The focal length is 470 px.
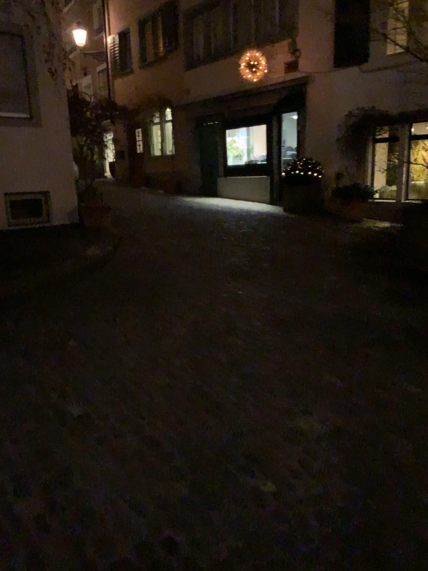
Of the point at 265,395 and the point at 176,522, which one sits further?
the point at 265,395

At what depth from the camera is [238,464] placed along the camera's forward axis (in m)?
2.11

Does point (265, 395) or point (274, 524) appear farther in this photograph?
point (265, 395)

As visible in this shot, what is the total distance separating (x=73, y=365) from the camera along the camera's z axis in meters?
3.14

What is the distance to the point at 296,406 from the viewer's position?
2.62m

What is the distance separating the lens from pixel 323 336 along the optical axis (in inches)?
143

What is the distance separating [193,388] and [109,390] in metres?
0.50

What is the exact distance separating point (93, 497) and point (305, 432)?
105 centimetres

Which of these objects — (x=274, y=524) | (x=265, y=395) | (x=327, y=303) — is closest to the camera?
(x=274, y=524)

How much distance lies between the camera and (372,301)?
14.8ft

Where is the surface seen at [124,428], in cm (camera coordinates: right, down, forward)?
(-45, 76, 241)

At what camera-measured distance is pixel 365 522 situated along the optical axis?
178 cm

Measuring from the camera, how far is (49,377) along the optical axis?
2.99 m

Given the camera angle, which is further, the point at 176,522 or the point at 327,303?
the point at 327,303

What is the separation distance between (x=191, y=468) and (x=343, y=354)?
1609mm

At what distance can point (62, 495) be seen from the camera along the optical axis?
193cm

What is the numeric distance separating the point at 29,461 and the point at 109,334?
1.57m

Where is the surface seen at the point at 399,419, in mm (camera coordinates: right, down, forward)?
(980, 738, 2498)

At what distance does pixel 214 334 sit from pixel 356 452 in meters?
1.65

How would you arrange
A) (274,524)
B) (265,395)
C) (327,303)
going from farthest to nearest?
(327,303)
(265,395)
(274,524)

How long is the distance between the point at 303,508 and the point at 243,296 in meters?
2.87

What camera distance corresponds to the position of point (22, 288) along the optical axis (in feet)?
16.0

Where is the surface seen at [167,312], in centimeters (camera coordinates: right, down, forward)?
(-41, 29, 420)
